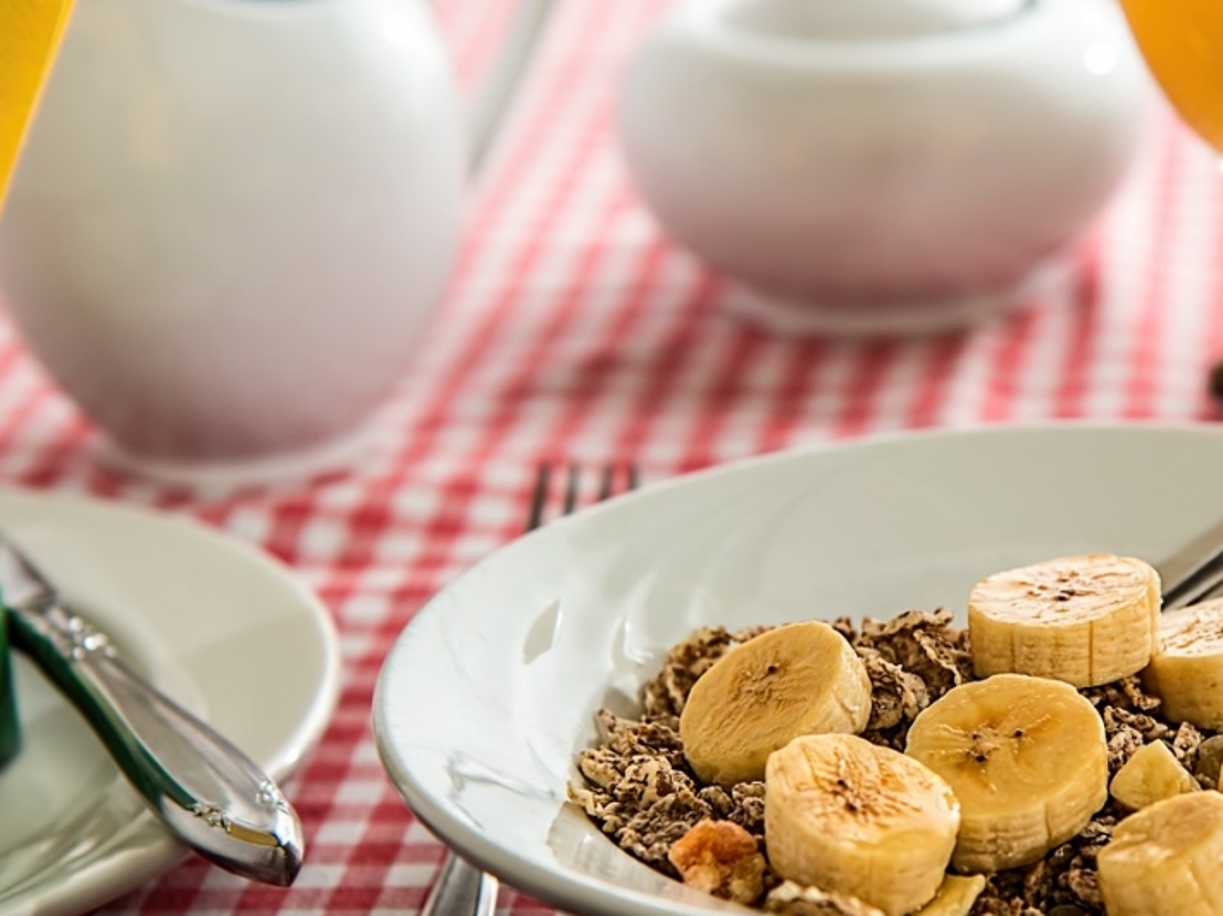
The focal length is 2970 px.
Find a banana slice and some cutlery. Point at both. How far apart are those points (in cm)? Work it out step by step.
Banana slice: pixel (1015, 765), depth ≈ 44.9 cm
Cutlery: pixel (154, 736), depth ≈ 52.4 cm
Gap across the image ≈ 14.4 cm
Depth gap = 52.4 − 44.9 = 7.5 cm
Distance = √(gap across the image² + depth gap²) = √(14.4² + 7.5²) = 16.2 cm
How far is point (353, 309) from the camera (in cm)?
71.7
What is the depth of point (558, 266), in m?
0.903
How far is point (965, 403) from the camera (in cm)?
75.7
